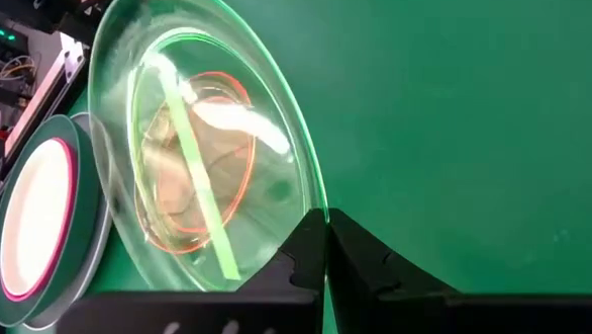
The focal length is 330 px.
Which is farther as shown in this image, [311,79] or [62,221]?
[62,221]

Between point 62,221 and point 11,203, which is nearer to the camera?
point 62,221

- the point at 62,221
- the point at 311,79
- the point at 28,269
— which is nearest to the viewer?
the point at 311,79

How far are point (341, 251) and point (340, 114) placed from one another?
0.452ft

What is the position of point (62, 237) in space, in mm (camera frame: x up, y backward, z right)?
(-72, -332, -239)

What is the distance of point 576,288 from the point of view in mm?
123

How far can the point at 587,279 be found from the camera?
0.400 feet

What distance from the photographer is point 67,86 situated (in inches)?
18.91

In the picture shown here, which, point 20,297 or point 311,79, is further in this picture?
point 20,297

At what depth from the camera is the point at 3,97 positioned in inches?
125.80

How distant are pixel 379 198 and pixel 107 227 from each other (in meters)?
0.287

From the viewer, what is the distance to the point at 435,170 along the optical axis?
164mm

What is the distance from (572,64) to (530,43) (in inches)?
0.79

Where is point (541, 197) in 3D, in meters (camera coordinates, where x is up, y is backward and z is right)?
(-0.013, -0.136, 0.103)

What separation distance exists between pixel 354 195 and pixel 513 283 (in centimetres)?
8.5

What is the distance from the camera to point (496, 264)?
140 millimetres

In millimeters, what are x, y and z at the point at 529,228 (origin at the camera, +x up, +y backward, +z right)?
(-26, -136, 99)

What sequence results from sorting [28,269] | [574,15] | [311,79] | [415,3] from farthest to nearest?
[28,269] → [311,79] → [415,3] → [574,15]

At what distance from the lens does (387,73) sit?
0.193 m

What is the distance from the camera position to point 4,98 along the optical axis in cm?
319.9

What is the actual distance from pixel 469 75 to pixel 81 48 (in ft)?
1.675

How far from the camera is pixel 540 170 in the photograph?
5.43 inches
